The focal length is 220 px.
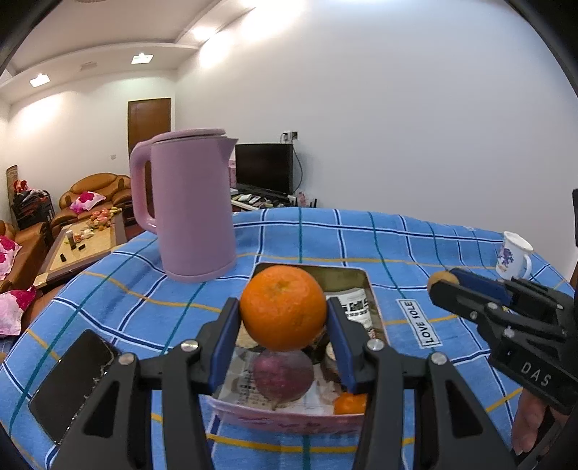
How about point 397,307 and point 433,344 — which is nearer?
point 433,344

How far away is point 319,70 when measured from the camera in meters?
1.451

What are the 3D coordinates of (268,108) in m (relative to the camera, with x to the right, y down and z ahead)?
(-0.192, -1.248, 1.925)

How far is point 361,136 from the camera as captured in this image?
4.704 ft

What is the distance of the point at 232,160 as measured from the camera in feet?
7.751

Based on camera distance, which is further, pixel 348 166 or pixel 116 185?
pixel 116 185

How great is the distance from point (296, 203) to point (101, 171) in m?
3.634

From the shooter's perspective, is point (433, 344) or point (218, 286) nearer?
point (433, 344)

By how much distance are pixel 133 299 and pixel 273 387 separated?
24.2 centimetres

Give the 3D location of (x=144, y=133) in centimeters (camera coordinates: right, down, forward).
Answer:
(-267.3, -196.3, 318.5)

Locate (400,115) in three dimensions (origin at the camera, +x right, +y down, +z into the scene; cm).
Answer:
(74.9, -81.1, 119.1)

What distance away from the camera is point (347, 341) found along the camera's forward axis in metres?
0.079

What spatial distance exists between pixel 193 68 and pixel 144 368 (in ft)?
13.616

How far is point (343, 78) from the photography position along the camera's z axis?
4.444ft

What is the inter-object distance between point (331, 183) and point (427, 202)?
0.768 m

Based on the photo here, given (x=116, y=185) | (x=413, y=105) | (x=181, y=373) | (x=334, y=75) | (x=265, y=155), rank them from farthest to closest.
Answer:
(x=116, y=185) > (x=265, y=155) > (x=334, y=75) > (x=413, y=105) > (x=181, y=373)

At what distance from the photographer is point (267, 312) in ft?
0.324

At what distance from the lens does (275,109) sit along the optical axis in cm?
187.9

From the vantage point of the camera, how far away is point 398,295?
0.303m

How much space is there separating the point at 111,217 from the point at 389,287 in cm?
221.4

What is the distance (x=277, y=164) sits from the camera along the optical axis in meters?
1.861

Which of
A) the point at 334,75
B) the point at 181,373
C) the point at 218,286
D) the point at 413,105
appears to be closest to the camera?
the point at 181,373

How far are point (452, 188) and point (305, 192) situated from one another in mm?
1211
